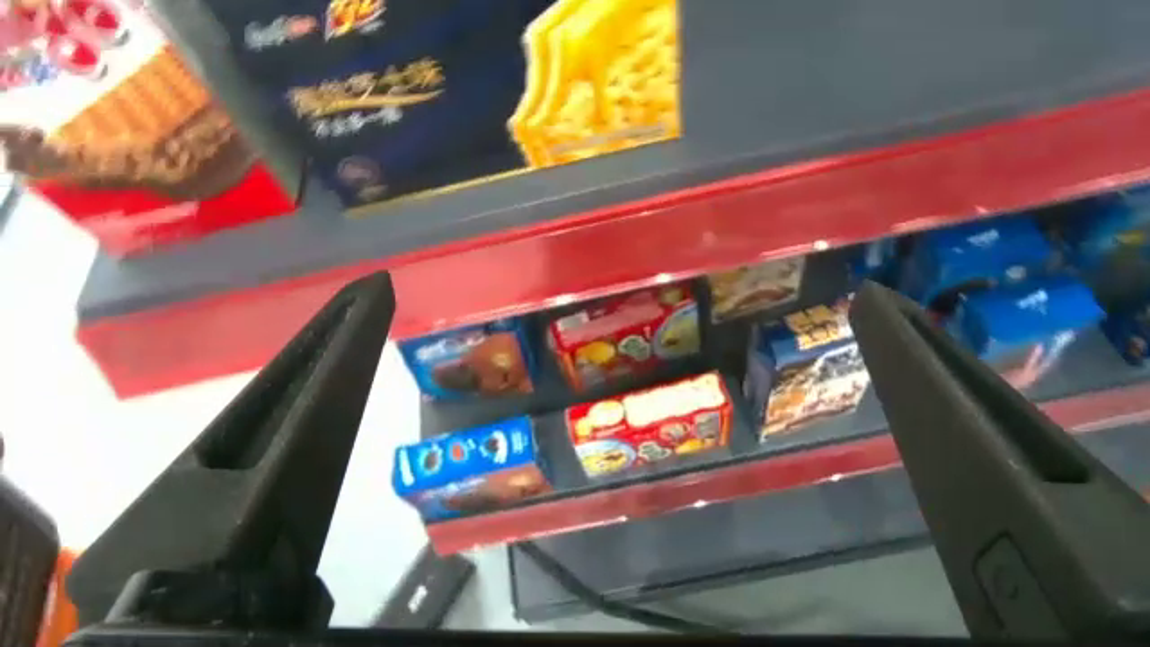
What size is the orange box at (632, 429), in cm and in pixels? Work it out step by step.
Real size ≈ 14.9 cm
Opposite edges: (574, 443), (730, 406)
Apparent size = √((730 − 574)² + (443 − 406)²) = 160 px
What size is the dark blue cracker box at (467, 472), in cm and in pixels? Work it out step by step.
Real size ≈ 13.7 cm
Opposite edges: (396, 490), (537, 455)
Apparent size = √((537 − 396)² + (490 − 455)²) = 145 px
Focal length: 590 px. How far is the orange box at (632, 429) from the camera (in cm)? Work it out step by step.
Distance from the camera = focal length × real size / apparent size = 590 × 14.9 / 160 = 54.9 cm
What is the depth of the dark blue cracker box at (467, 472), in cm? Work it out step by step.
Distance from the camera = focal length × real size / apparent size = 590 × 13.7 / 145 = 55.7 cm
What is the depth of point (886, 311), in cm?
10.9
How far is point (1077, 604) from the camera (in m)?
0.066
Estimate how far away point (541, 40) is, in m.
0.215
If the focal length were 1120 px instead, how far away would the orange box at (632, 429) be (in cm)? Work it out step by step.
Distance from the camera = focal length × real size / apparent size = 1120 × 14.9 / 160 = 104.3 cm
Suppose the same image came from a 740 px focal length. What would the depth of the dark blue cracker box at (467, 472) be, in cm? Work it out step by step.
Distance from the camera = focal length × real size / apparent size = 740 × 13.7 / 145 = 69.9 cm
